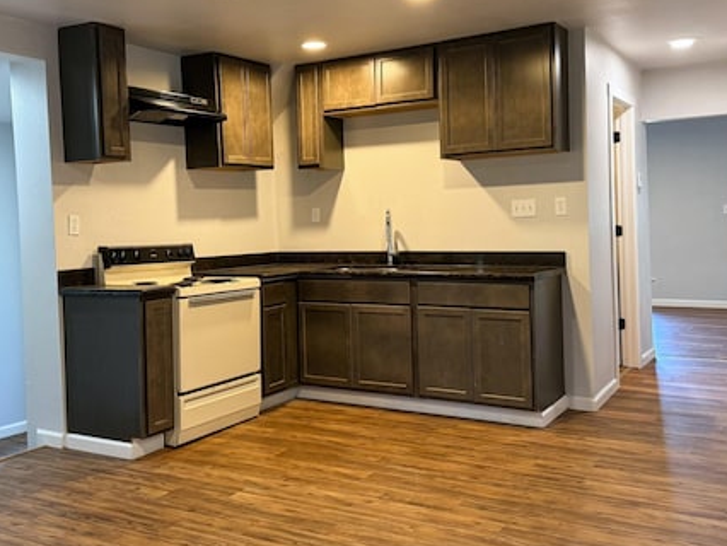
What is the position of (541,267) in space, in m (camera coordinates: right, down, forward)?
(1.08, -0.04, 4.68)

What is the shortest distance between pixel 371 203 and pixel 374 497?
8.13 ft

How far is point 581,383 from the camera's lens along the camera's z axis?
15.3 feet

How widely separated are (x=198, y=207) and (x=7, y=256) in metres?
2.36

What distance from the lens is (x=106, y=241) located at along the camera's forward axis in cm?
429

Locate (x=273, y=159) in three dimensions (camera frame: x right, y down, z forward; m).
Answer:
(-0.63, -0.80, 5.32)

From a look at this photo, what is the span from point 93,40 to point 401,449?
2650 mm

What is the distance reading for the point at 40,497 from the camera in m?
3.37

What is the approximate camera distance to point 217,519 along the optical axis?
3.07 m

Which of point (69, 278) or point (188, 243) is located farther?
point (188, 243)

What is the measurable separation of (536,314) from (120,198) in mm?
2456

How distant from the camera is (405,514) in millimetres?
3090

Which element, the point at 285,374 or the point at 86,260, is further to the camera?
the point at 285,374

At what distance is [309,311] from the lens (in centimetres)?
493

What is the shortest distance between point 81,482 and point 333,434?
53.0 inches

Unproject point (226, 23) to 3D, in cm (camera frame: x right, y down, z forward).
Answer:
(-74, -135, 403)

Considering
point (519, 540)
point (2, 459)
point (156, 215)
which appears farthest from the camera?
point (156, 215)

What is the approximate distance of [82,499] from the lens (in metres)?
3.34

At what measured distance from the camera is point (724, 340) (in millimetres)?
7083

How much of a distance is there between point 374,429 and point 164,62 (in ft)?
8.43

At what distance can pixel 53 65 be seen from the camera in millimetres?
3944

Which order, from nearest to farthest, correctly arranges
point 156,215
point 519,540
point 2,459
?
point 519,540 → point 2,459 → point 156,215

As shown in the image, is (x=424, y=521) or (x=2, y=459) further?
(x=2, y=459)
